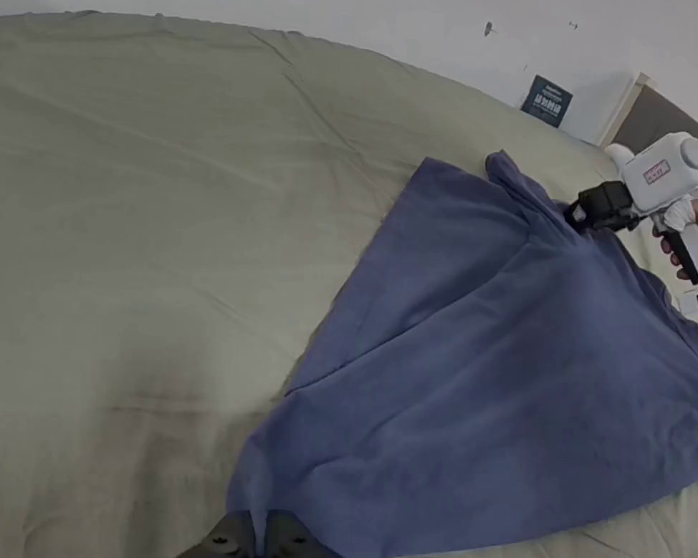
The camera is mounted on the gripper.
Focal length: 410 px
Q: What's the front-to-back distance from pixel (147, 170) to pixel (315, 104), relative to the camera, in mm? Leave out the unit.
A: 212
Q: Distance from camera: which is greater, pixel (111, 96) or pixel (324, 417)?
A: pixel (111, 96)
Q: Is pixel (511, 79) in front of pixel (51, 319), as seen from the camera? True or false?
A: false
